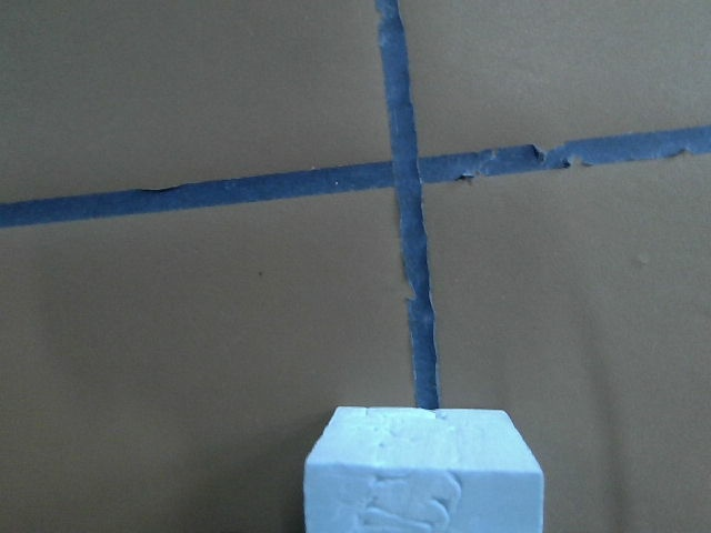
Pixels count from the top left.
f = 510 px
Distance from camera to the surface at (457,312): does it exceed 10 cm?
Yes.
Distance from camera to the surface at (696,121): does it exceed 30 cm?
No.
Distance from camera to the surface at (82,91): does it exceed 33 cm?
No.
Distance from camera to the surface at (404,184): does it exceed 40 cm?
No.
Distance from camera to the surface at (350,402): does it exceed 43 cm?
No.
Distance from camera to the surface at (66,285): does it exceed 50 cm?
No.
